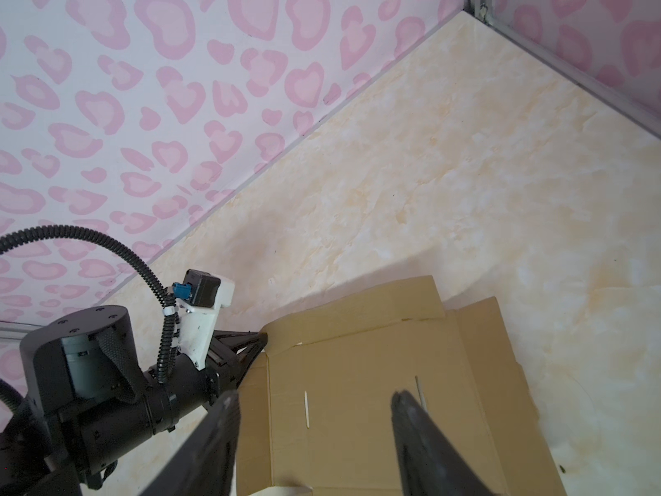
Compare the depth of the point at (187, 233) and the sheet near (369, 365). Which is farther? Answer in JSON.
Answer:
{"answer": "point at (187, 233)"}
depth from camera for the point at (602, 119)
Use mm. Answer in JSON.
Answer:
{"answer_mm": 323}
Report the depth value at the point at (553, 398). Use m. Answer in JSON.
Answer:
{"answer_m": 0.265}
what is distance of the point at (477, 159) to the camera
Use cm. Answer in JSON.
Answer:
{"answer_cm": 36.8}
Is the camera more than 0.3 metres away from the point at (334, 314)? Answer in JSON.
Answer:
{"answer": true}
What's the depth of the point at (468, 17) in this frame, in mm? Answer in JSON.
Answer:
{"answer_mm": 448}
